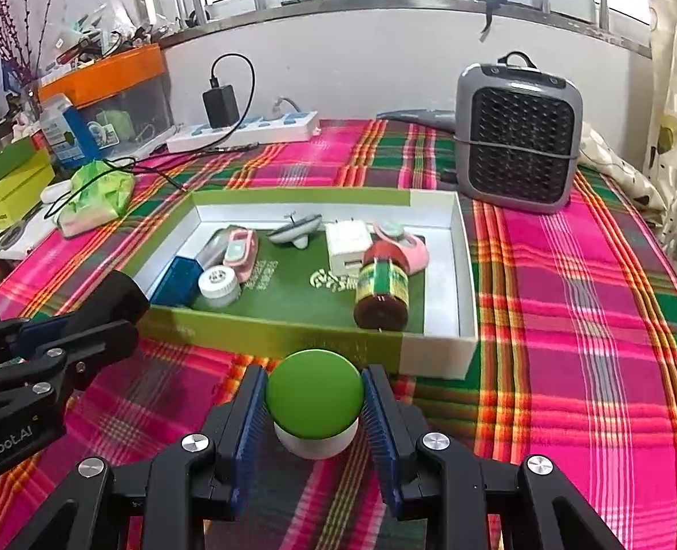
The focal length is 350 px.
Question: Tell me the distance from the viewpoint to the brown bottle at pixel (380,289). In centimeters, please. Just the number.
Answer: 19.3

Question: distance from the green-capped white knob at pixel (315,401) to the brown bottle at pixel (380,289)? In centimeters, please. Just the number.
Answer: 9.5

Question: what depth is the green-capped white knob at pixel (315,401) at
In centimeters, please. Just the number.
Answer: 11.0

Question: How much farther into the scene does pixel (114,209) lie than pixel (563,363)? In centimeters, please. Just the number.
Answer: 18.0

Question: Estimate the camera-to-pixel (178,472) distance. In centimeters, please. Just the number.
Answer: 6.2

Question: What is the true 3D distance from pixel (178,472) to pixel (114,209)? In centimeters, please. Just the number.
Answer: 39.7

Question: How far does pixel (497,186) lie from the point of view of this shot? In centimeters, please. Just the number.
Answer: 28.8

